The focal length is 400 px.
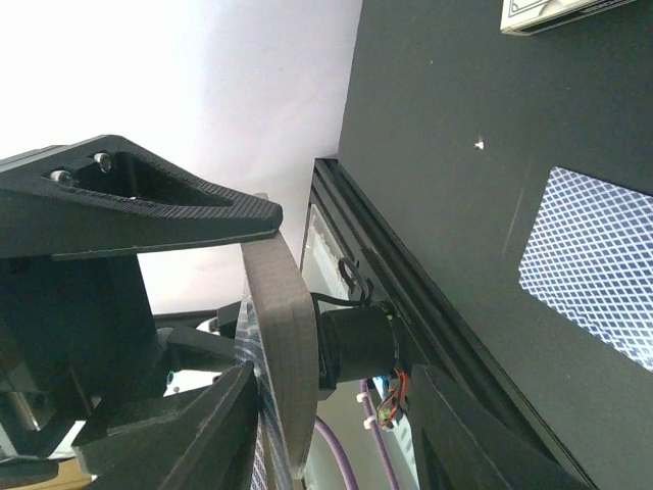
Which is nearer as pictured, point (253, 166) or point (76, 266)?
point (76, 266)

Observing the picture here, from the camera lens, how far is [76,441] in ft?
0.450

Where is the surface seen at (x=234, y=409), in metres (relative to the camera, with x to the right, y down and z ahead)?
(-0.016, 0.031, 0.074)

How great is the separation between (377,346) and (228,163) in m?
0.356

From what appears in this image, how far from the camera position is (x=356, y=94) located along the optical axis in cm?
44.2

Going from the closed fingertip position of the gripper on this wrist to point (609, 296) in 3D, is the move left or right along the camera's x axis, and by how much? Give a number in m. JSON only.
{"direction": "right", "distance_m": 0.127}

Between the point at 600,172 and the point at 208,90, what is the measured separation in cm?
44.7

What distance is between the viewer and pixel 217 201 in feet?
0.429

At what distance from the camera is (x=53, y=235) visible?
0.352ft

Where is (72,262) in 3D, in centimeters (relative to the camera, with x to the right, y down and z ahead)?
(-8.4, 0.6, 13.4)

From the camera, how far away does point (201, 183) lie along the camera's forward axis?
0.138 m

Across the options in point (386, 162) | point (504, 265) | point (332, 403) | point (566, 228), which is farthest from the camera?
point (332, 403)

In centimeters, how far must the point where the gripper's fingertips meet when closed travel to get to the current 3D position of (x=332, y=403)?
49.0

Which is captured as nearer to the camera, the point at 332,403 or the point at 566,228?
the point at 566,228

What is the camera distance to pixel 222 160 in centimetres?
56.1

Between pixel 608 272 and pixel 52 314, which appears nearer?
pixel 52 314

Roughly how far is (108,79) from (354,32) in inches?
11.90

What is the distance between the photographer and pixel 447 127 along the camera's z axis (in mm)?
288

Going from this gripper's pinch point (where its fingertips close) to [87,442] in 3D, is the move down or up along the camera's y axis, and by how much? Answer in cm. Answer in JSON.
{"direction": "down", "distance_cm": 3.4}

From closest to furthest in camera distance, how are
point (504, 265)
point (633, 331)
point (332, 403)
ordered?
1. point (633, 331)
2. point (504, 265)
3. point (332, 403)

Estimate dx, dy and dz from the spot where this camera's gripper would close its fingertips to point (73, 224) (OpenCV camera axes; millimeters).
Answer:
(-70, -39, 12)

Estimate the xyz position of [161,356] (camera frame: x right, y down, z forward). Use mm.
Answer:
(-69, 48, 171)

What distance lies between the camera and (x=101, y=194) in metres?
0.112

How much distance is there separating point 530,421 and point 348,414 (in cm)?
30.3

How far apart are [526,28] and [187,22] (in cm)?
38.5

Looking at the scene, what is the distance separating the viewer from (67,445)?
0.144 m

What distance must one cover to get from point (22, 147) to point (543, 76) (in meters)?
0.563
